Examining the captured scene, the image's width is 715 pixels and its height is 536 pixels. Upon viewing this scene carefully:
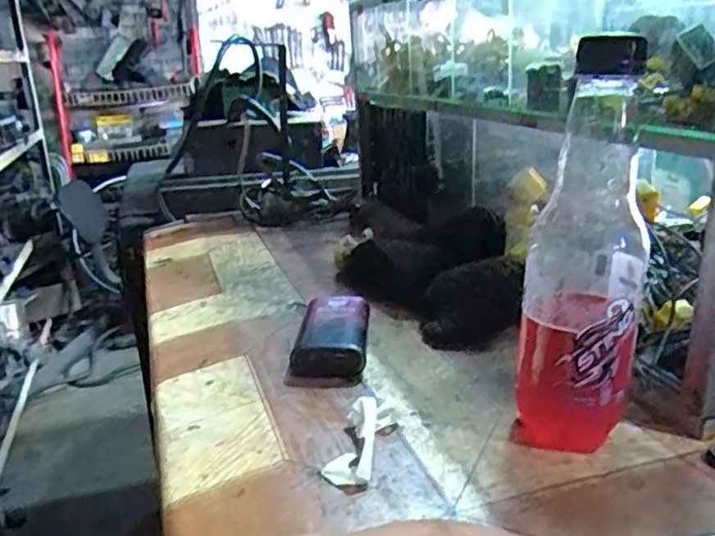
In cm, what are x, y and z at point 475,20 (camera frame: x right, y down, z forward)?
(12.0, -25.2, 65.0)

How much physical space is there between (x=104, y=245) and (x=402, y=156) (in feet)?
7.199

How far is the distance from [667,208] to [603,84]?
201 millimetres

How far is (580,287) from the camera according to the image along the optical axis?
13.67 inches

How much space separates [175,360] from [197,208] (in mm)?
440

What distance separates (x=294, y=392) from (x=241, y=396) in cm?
3.3

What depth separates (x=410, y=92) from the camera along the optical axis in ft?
2.159

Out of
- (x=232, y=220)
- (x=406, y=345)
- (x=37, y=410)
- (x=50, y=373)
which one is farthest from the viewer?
(x=50, y=373)

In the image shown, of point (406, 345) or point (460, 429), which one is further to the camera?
point (406, 345)

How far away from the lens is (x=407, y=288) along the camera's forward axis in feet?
1.717

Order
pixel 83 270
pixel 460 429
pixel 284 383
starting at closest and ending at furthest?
pixel 460 429 → pixel 284 383 → pixel 83 270

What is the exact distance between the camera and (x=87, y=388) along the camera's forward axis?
7.139 ft

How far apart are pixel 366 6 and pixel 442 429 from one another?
0.540m

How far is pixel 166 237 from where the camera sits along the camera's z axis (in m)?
0.768

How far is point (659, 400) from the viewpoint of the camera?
0.353m

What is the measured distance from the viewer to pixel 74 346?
2.439 m

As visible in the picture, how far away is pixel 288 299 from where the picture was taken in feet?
1.760

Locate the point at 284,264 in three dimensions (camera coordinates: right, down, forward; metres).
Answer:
(-0.071, -0.004, 0.623)

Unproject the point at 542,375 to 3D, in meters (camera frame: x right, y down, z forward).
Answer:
(0.092, 0.054, 0.318)

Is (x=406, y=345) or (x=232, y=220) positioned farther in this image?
(x=232, y=220)

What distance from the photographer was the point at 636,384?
14.07 inches

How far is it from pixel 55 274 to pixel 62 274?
5.5 centimetres

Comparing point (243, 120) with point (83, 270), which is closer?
point (243, 120)
